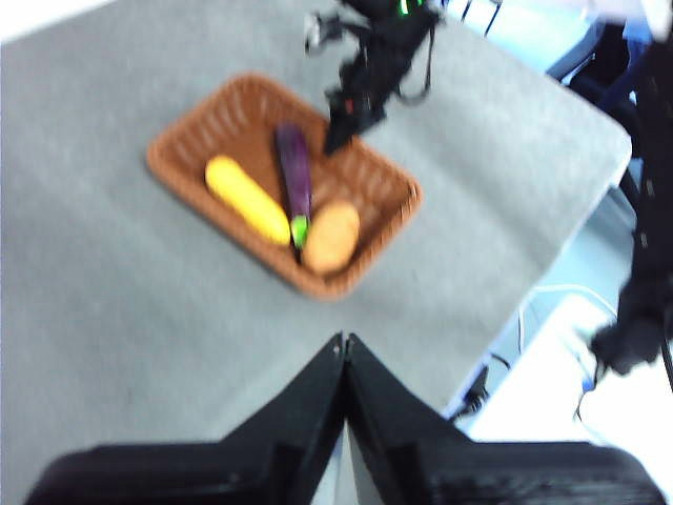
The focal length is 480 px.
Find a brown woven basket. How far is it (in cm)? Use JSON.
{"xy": [166, 168], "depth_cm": 56.2}
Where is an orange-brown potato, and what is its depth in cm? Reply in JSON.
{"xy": [331, 238], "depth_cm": 55.8}
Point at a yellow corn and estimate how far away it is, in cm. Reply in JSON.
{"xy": [246, 197], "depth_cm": 57.7}
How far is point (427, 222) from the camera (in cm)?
66.3
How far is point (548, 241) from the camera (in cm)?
68.5
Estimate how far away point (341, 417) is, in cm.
11.6
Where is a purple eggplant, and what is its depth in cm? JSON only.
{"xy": [293, 173], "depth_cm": 62.1}
